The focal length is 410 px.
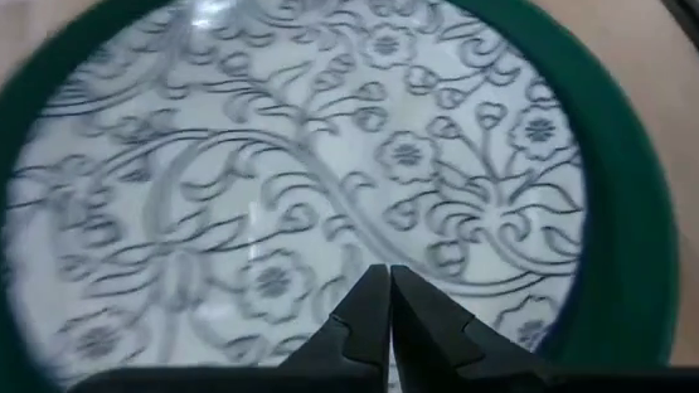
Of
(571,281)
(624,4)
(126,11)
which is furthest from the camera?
(624,4)

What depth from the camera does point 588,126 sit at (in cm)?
16.7

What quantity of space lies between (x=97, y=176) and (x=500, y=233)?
16.1cm

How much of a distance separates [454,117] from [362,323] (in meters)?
0.130

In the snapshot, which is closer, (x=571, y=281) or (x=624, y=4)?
(x=571, y=281)

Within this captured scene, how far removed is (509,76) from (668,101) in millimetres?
95

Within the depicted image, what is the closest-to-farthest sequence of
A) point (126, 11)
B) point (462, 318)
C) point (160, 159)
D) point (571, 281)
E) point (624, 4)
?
point (462, 318) < point (571, 281) < point (160, 159) < point (126, 11) < point (624, 4)

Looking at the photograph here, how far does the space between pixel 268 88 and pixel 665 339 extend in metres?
0.179

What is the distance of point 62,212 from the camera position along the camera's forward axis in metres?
0.154

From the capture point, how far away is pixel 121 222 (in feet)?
0.512

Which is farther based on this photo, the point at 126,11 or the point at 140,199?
the point at 126,11

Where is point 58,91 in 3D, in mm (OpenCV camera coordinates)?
(-124, -45, 175)

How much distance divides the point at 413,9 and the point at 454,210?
0.339ft

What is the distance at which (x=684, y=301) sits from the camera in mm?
161

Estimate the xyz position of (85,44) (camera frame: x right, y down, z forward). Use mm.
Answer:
(-118, -68, 183)

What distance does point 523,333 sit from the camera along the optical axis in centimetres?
13.7

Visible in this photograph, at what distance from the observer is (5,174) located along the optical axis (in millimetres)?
154

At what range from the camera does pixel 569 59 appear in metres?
0.178

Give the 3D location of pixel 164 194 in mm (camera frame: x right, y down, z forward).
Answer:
(-74, -1, 163)

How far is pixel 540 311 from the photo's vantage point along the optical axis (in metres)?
0.141

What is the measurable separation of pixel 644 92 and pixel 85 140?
26.7 centimetres

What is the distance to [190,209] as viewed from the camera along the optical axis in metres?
0.160
